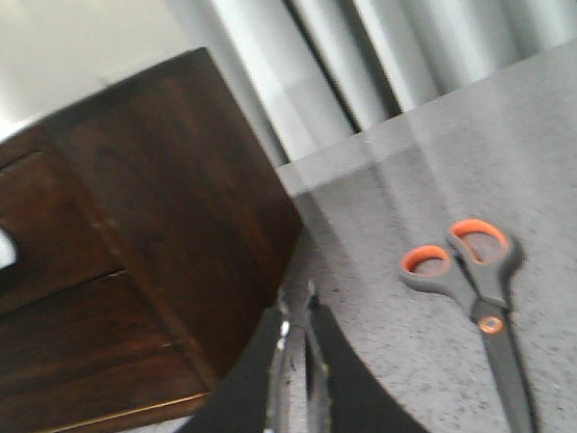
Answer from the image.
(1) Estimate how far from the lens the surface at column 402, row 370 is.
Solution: Somewhere near 29.2 centimetres.
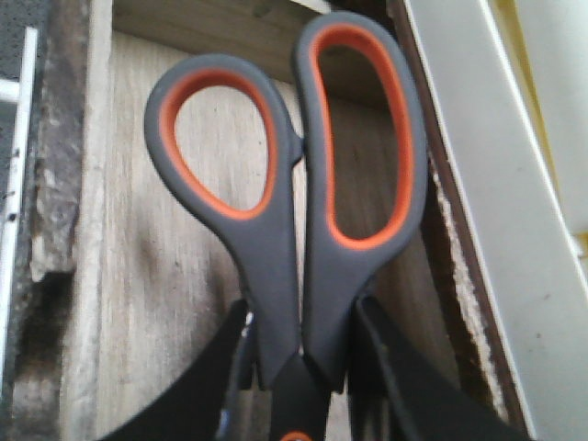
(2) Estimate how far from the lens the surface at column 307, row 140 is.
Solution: Somewhere near 12.4 centimetres.
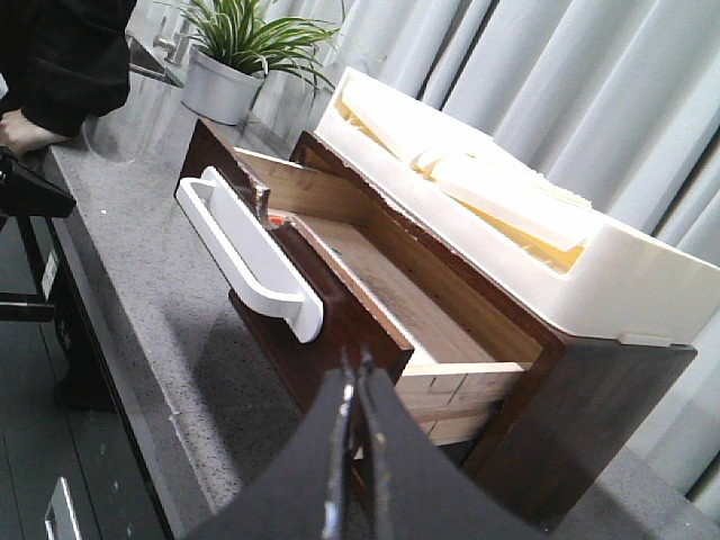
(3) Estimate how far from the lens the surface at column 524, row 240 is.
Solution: Somewhere near 37.3 centimetres.
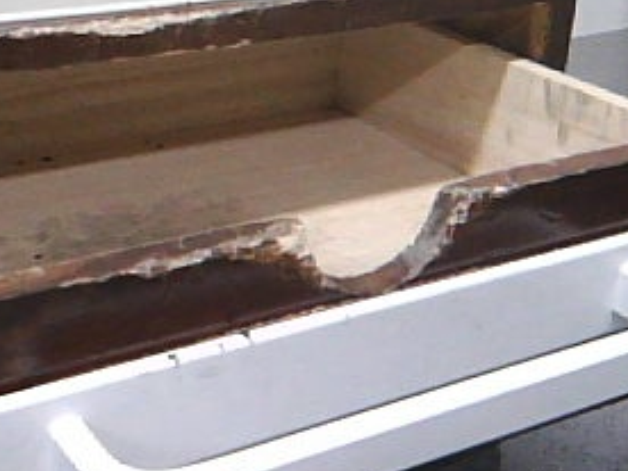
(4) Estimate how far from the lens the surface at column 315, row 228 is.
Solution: Somewhere near 40.3 centimetres.
